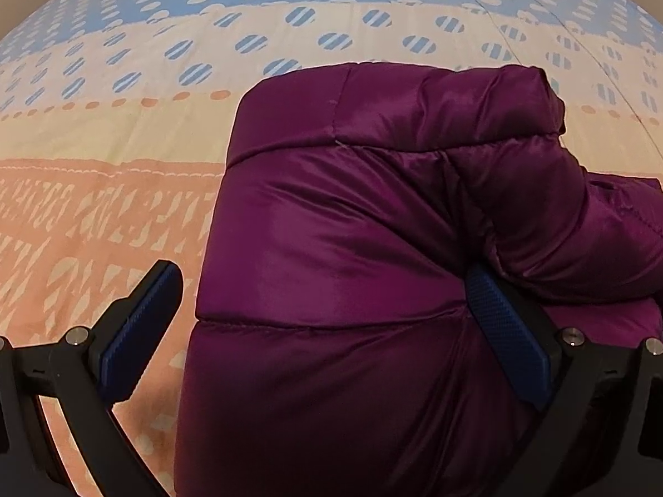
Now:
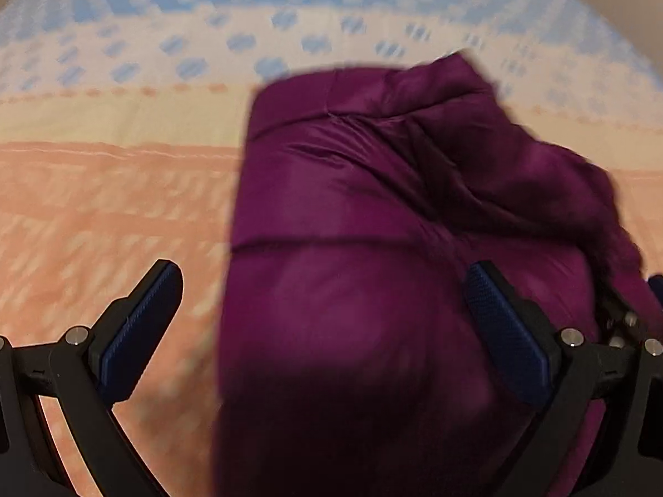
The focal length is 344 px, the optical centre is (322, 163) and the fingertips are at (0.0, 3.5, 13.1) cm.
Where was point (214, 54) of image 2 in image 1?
[220, 58]
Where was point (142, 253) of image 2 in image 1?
[123, 287]
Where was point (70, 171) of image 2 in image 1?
[61, 191]
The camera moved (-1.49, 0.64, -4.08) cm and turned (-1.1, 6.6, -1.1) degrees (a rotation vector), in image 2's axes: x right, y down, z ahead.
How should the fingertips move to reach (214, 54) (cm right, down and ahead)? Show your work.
Same point in image 1: (220, 58)
Lens distortion: small
Without the rotation = (220, 58) rotated by (1.1, -6.6, 1.1) degrees = (177, 44)
Parallax in x = 177 - 214 = -37 px
Pixels from centre = 177 - 322 = -145 px
Depth = (focal length * move right - pixels from centre * move ahead) / parallax = (344 * (-1.49) - (-145) * (-4.08)) / (-37) = (-512.56 - 591.6) / (-37) = -1104.16 / (-37) = 29.8 cm
Right of the camera ~ -10.1 cm
Down from the camera ~ -10.1 cm
From the fingertips = (right, down, depth) - fingertips = (-10.1, -10.1, 29.8) - (0.0, 3.5, 13.1) = (-10.1, -13.6, 16.7) cm
Between the fingers? no
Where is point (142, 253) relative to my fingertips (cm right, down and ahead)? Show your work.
Same point in image 1: (123, 287)
Lens distortion: too large to triangulate
Estimated depth ~ 17.7 cm
Right of the camera ~ -10.6 cm
Down from the camera ~ 5.3 cm
From the fingertips = (right, down, depth) - fingertips = (-10.6, 5.3, 17.7) - (0.0, 3.5, 13.1) = (-10.6, 1.8, 4.6) cm
Between the fingers? no
